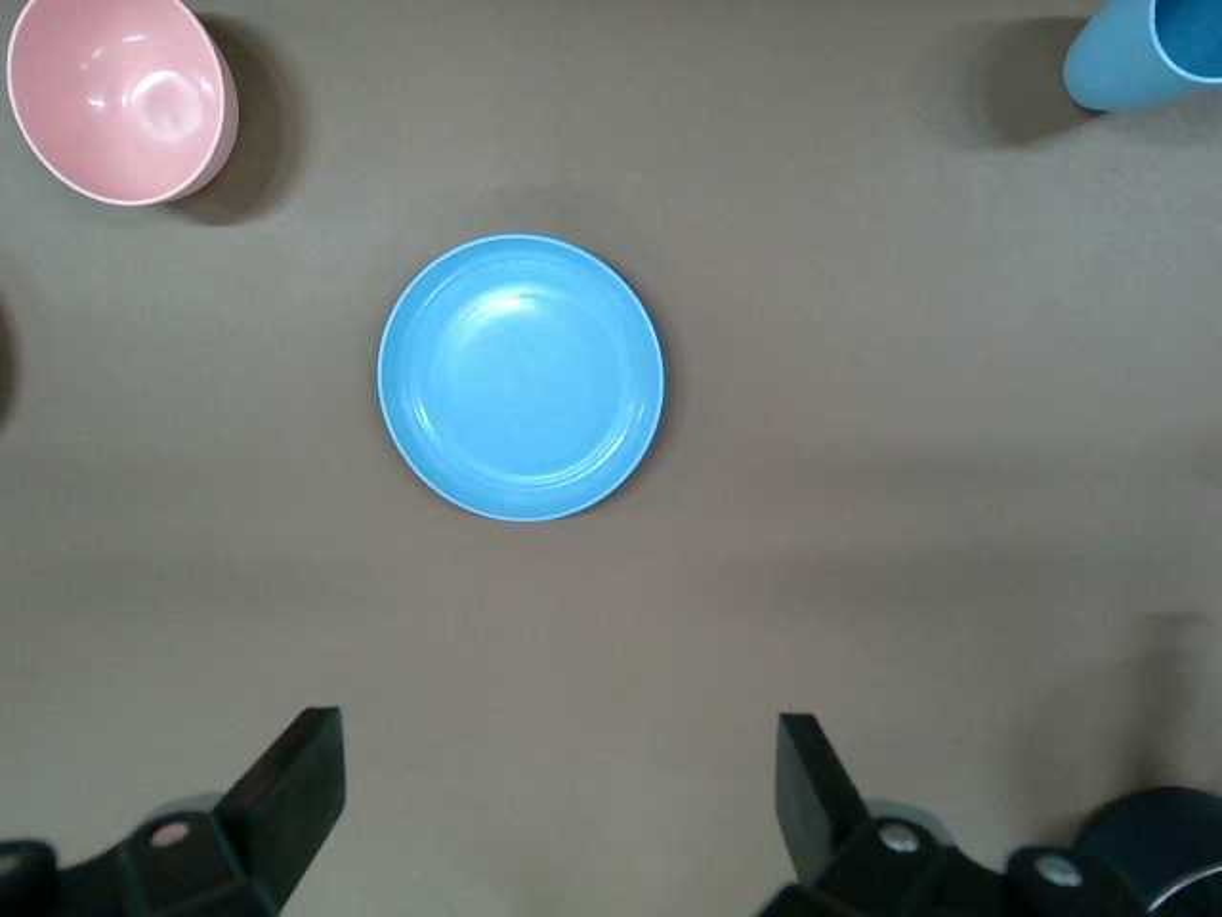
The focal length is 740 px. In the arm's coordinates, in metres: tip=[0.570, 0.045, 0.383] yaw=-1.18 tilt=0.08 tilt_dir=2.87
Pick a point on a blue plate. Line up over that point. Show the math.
Blue plate: pixel (520, 362)
Where the gripper would land: (619, 455)
Offset right in the picture ≈ -0.070 m
Offset up in the picture ≈ 0.066 m
Picture right, in the arm's axes = (cos(yaw), sin(yaw)) = (cos(-1.18), sin(-1.18)) = (0.381, -0.925)
Picture up, in the arm's axes = (-sin(yaw), cos(yaw)) = (0.925, 0.381)
Move = offset right · picture right + offset up · picture up = -0.070 · (0.381, -0.925) + 0.066 · (0.925, 0.381) = (0.034, 0.090) m
New position = tip + move = (0.570, 0.045) + (0.034, 0.090) = (0.604, 0.135) m
Length of the move = √(0.034² + 0.090²) = 0.096 m
Lined up before moving (within 0.02 m)? 0.096 ≥ 0.02, so no
